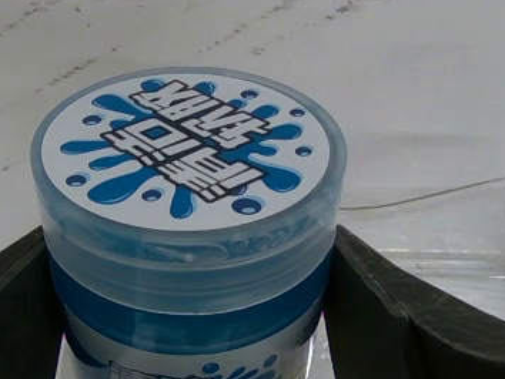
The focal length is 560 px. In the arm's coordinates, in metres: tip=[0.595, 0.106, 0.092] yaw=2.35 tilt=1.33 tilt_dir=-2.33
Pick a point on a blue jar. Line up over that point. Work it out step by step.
Blue jar: pixel (189, 184)
Going straight down, the gripper lands at: (197, 235)
Error right in the picture ≈ 0.006 m
Error up in the picture ≈ -0.008 m (as if seen from straight overhead; perspective puts the point's pixel above the landing spot)
Picture right, in the arm's axes = (cos(yaw), sin(yaw)) = (cos(2.35), sin(2.35)) = (-0.703, 0.711)
Picture up, in the arm's axes = (-sin(yaw), cos(yaw)) = (-0.711, -0.703)
Move = error right × picture right + error up × picture up = 0.006 × (-0.703, 0.711) + (-0.008) × (-0.711, -0.703) = (0.001, 0.010) m
Target = tip + move = (0.595, 0.106) + (0.001, 0.010) = (0.596, 0.116) m
Distance to move = √(0.001² + 0.010²) = 0.010 m
Lined up before moving (within 0.02 m)? 0.010 < 0.02, so yes
